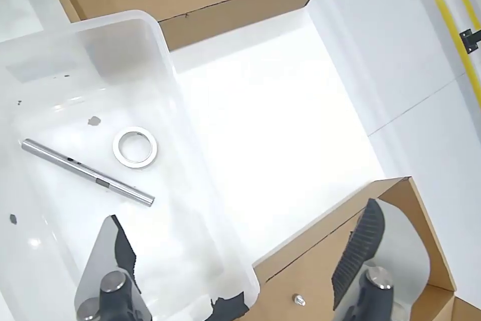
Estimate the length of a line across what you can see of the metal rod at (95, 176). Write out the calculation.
Actual span: about 15.9 cm
Endpoints: (21, 142), (152, 202)
Span in the image = sqrt((152 - 21)^2 + (202 - 142)^2) = 144 px
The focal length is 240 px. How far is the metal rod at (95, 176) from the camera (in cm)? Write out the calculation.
Depth = focal length * actual span / span in the image = 240 * 15.9 / 144 = 26.5 cm
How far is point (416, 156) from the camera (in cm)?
123.4
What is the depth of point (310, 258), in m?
0.36
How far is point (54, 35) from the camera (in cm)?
19.8
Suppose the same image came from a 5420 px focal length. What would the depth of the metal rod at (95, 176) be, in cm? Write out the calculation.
Depth = focal length * actual span / span in the image = 5420 * 15.9 / 144 = 598.5 cm
